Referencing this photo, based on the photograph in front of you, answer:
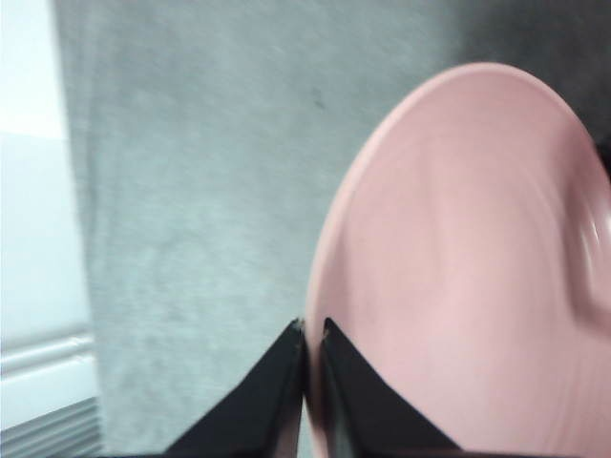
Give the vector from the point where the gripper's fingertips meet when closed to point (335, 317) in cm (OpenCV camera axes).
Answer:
(0.6, -0.2, 1.3)

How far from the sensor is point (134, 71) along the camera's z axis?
0.461 metres

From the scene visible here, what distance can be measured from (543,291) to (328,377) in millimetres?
140

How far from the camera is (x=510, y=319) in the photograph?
18.4 centimetres

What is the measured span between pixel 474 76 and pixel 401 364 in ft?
0.340

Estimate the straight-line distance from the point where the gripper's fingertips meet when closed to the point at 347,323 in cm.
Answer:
1.9

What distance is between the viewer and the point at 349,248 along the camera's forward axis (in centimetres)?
14.1

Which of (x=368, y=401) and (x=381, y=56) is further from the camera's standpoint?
(x=381, y=56)

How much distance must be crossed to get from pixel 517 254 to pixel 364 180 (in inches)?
3.46

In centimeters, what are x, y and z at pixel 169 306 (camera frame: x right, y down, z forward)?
(-14.7, 7.9, 44.7)

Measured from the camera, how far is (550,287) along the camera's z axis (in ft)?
0.651

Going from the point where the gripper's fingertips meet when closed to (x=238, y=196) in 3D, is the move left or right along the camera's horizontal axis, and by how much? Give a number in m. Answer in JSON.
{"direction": "left", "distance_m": 0.069}

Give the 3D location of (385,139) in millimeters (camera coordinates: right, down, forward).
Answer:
(24, -29, 142)

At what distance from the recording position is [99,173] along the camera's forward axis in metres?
0.499

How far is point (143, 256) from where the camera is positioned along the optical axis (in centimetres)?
46.5

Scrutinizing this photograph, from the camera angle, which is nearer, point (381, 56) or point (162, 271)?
point (381, 56)

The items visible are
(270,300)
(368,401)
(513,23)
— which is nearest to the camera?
(368,401)

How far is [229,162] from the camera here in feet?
1.307

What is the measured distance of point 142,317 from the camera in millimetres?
470

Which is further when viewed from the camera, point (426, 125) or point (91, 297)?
point (91, 297)

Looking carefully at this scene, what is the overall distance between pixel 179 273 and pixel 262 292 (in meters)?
0.105

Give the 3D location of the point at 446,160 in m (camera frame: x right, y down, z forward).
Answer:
(0.050, -0.026, 0.161)

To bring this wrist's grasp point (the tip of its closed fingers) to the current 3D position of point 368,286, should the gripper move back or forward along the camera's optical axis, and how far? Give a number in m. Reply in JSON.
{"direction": "forward", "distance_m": 0.023}

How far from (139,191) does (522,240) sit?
15.43 inches

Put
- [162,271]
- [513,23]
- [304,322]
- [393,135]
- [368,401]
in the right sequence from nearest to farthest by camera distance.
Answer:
[368,401], [304,322], [393,135], [513,23], [162,271]

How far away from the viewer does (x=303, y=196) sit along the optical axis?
359 millimetres

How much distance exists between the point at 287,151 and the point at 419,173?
223 millimetres
